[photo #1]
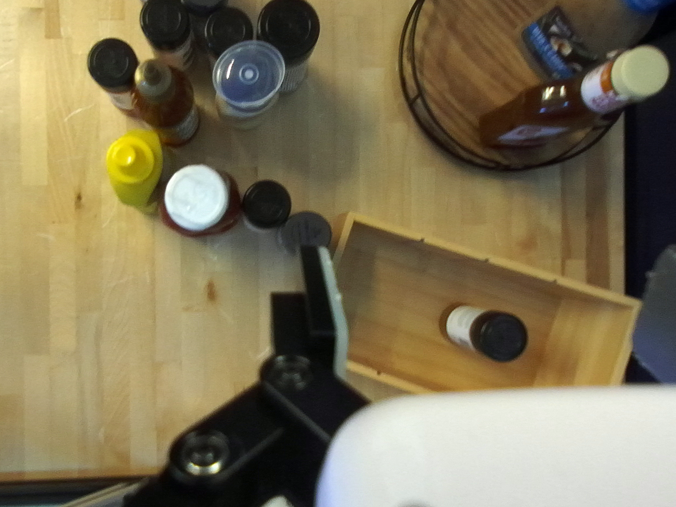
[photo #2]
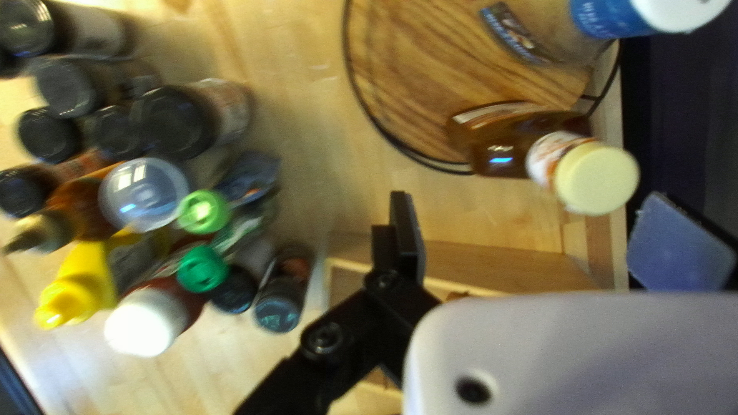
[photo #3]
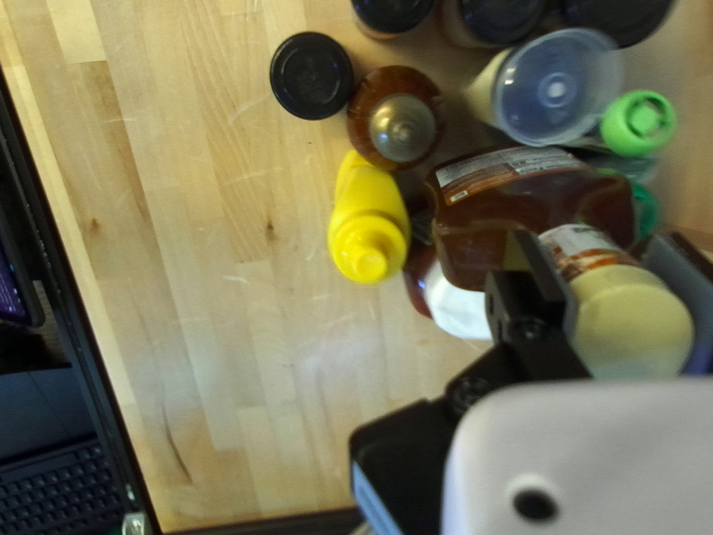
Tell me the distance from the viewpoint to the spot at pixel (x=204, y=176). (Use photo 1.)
465 millimeters

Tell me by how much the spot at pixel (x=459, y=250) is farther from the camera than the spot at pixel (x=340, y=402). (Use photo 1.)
459 millimeters

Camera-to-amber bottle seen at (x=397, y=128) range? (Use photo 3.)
237 millimeters

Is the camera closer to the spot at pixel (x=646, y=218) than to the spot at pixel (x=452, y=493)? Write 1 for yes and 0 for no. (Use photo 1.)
0

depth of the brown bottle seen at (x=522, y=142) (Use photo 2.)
252 millimeters

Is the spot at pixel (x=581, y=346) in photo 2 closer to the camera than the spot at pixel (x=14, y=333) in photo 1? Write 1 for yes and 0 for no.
1

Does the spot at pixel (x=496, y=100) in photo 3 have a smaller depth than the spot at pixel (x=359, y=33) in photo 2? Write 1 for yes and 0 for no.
1

